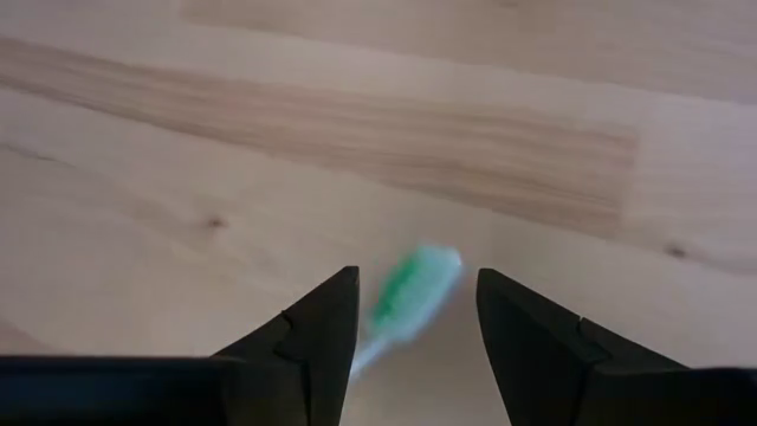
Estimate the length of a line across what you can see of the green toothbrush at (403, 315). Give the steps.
Physical size ≈ 1.7 cm
Edges: (379, 295), (420, 329)
Size in the image = √((420 − 379)² + (329 − 295)²) = 53 px
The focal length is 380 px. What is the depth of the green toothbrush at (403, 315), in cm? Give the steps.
Depth = focal length × physical size ÷ size in the image = 380 × 1.7 ÷ 53 = 12.2 cm
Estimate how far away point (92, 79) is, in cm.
17.9
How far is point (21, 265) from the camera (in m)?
0.168
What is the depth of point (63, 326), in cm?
15.5
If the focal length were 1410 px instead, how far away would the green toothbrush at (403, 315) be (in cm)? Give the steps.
Depth = focal length × physical size ÷ size in the image = 1410 × 1.7 ÷ 53 = 45.2 cm
